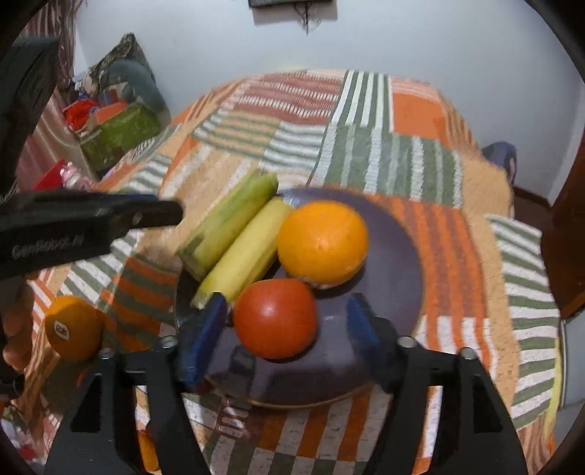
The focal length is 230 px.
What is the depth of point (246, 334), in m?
0.12
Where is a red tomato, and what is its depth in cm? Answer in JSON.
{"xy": [275, 317], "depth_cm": 11.3}
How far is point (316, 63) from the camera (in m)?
0.84
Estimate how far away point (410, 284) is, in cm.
13.4
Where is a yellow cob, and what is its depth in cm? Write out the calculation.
Position in the image: (241, 263)
Opposite edges: (229, 246), (264, 274)
Span in the image = √((264 − 229)² + (274 − 246)²) = 45 px
True span ≈ 3.3 cm
Distance from the camera = focal length × true span ÷ span in the image = 230 × 3.3 ÷ 45 = 16.9 cm
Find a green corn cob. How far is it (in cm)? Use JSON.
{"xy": [227, 223], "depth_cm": 17.1}
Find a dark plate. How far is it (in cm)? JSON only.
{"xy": [395, 249], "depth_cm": 15.6}
